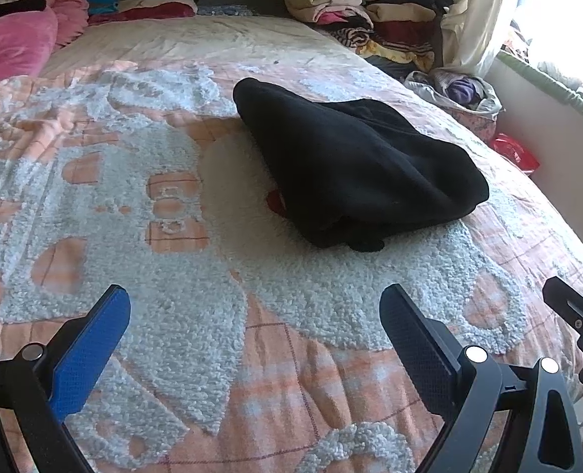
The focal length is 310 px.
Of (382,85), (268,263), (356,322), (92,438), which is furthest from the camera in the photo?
(382,85)

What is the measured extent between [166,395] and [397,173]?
215mm

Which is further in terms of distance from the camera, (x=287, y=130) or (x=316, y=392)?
(x=287, y=130)

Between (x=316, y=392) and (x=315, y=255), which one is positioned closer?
(x=316, y=392)

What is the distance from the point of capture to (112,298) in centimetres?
9.2

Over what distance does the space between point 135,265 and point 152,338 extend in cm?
5.8

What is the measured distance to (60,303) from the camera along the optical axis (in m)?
0.149

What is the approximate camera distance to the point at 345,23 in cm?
135.5

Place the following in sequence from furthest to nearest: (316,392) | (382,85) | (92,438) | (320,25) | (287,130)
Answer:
(320,25) → (382,85) → (287,130) → (316,392) → (92,438)

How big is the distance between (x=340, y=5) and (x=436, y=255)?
162.5 centimetres

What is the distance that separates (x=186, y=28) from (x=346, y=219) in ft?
4.007

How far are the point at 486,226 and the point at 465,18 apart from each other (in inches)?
67.10

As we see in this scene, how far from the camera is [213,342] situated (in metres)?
0.165

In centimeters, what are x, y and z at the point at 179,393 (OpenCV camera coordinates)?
(-5.6, 8.5, 13.9)

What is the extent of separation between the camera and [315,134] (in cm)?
23.6

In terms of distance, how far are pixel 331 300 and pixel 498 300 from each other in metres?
0.160

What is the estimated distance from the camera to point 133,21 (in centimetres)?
110.2

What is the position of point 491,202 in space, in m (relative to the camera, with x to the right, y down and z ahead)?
(0.260, -0.036, 0.334)

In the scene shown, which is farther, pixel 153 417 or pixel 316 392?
pixel 316 392

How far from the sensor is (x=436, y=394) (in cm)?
7.0

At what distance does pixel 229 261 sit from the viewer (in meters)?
0.209

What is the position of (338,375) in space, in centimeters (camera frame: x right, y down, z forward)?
(2.9, 8.2, 16.7)

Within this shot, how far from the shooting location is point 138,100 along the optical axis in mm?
378
